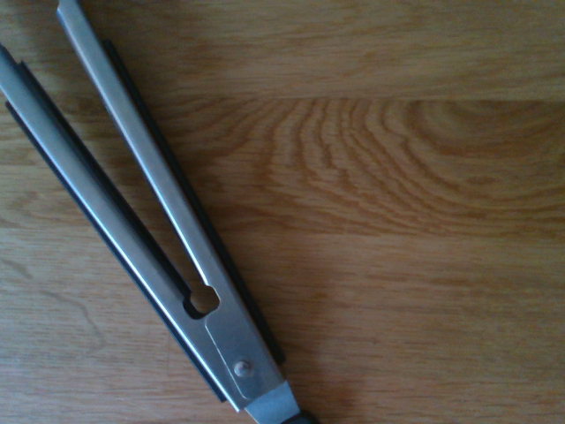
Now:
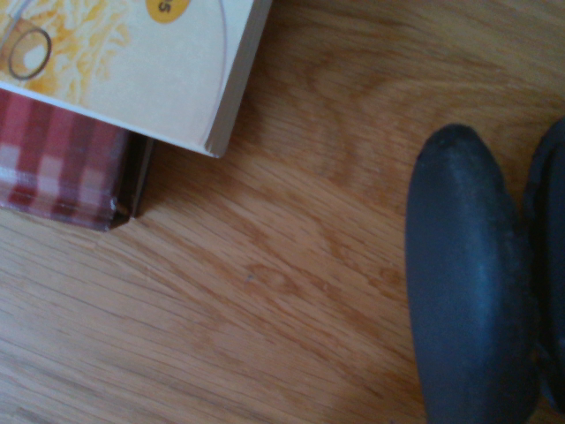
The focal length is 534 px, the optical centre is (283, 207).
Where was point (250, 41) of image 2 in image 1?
out of view
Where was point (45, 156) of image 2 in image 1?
out of view
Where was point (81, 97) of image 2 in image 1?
out of view
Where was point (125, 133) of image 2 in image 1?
out of view
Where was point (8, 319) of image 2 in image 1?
out of view
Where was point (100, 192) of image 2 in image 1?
out of view
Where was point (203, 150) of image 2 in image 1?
out of view
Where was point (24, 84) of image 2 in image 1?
out of view
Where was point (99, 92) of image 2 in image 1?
out of view
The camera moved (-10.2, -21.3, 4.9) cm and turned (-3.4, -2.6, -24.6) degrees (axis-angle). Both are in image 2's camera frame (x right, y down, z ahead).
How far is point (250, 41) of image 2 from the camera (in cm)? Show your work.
Same point in image 1: out of view, so can't triangulate
Depth by eye ≈ 12.7 cm
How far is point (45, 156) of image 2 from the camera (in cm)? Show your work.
Same point in image 1: out of view, so can't triangulate
Depth by eye ≈ 13.3 cm
